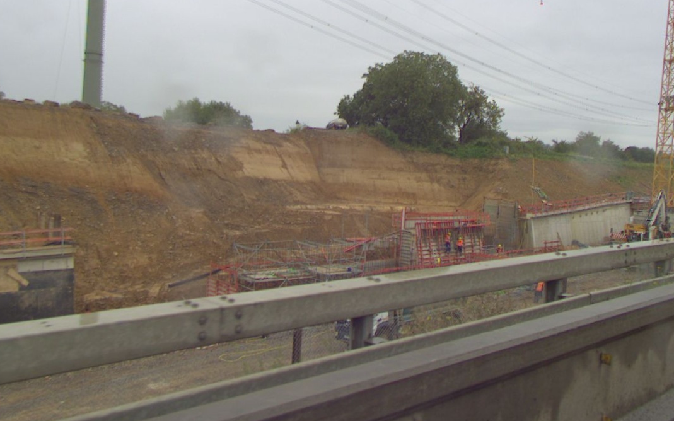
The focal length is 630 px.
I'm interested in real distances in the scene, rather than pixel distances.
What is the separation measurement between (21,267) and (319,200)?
4387 centimetres

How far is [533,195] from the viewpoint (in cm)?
7728

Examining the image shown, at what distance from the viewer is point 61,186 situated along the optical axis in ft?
170

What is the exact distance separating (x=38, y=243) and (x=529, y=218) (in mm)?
51168

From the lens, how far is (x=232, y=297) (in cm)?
4140

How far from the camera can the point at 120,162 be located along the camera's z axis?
189 ft

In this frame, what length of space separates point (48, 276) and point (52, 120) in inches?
1079

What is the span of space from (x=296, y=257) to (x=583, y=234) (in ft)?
145

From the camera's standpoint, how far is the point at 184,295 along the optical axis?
45.4 meters

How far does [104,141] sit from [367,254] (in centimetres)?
2760

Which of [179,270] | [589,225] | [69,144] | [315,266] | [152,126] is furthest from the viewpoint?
[589,225]

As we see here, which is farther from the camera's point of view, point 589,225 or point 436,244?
point 589,225

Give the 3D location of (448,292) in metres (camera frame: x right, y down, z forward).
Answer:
(6.32, 4.50, 36.12)

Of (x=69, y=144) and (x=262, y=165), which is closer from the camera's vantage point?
(x=69, y=144)

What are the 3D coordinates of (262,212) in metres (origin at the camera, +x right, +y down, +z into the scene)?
(-8.07, 0.20, 67.48)

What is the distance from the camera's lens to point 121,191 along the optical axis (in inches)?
2153

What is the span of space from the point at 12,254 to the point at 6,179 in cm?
1812

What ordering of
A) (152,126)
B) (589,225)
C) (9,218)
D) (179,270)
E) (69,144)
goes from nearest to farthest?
(9,218) → (179,270) → (69,144) → (152,126) → (589,225)

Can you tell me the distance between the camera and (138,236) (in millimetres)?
51602

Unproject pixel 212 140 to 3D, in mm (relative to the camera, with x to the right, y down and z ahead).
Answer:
(-14687, -7932, 72733)

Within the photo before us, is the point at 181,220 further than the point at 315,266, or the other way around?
the point at 181,220

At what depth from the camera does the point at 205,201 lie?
6339 centimetres

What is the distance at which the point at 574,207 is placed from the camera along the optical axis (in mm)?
75457
